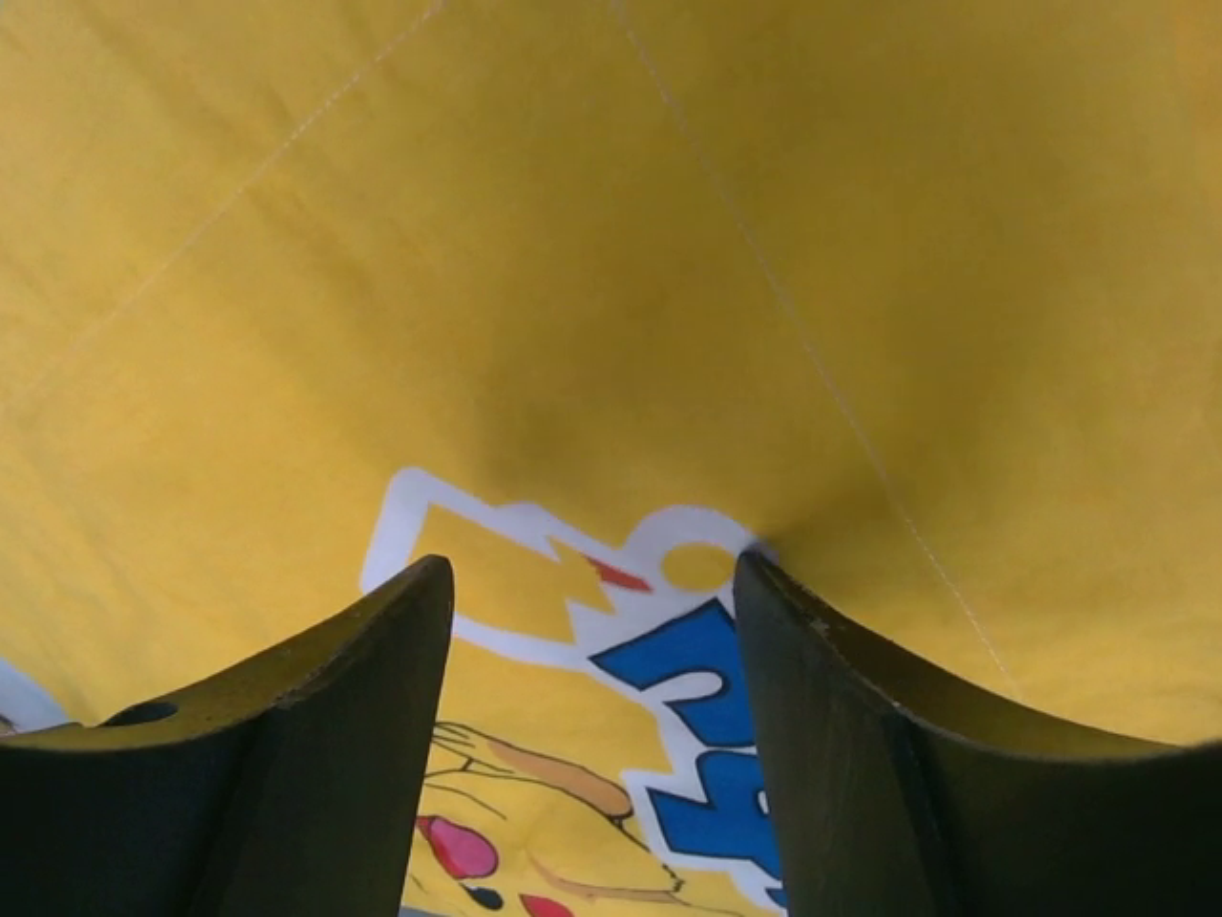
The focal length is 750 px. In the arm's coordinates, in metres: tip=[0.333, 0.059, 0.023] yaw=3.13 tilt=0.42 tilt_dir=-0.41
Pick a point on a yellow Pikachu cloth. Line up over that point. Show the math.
Yellow Pikachu cloth: pixel (575, 297)
Spot straight below the gripper: (604, 544)
Offset right in the picture: about -0.006 m
Offset up in the picture: about 0.055 m
Picture right, in the arm's axes = (cos(yaw), sin(yaw)) = (cos(3.13), sin(3.13)) = (-1.000, 0.012)
Picture up, in the arm's axes = (-sin(yaw), cos(yaw)) = (-0.012, -1.000)
Move = offset right * picture right + offset up * picture up = -0.006 * (-1.000, 0.012) + 0.055 * (-0.012, -1.000) = (0.005, -0.055) m
New position = tip + move = (0.333, 0.059) + (0.005, -0.055) = (0.338, 0.004) m
Distance to move = sqrt(0.005^2 + (-0.055)^2) = 0.055 m
Already lined up (within 0.02 m)? 0.055 >= 0.02, so no
